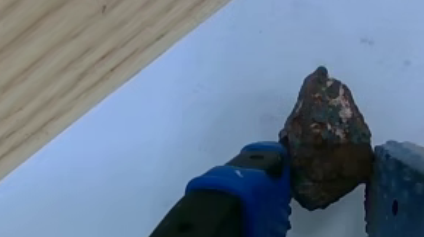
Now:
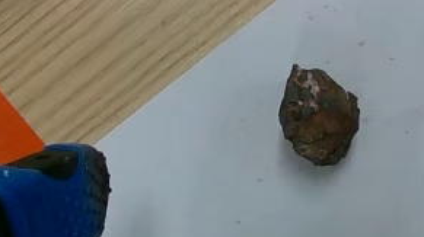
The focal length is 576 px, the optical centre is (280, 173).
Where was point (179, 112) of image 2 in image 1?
[128, 127]
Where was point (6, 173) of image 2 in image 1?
on the gripper
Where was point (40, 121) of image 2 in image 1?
out of view
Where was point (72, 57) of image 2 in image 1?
out of view
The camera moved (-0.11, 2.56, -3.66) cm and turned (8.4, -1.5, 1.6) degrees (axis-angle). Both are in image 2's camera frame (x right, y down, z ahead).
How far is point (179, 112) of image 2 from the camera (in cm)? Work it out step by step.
Match in image 1: (128, 127)
Lens distortion: small
Without the rotation = (128, 127) rotated by (-8.4, 1.5, -1.6) degrees = (144, 216)
Disparity in y = 216 − 112 = 104 px
Pixels from centre = 216 − 173 = 43 px
Depth = (focal length × move down − pixels from centre × move ahead) ÷ disparity = (576 × 2.56 − 43 × (-3.66)) ÷ 104 = (1474.56 − (-157.38)) ÷ 104 = 1631.94 ÷ 104 = 15.7 cm
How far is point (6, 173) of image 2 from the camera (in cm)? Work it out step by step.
Match in image 1: it moves with the camera, so can't triangulate
Depth by eye ≈ 8.5 cm
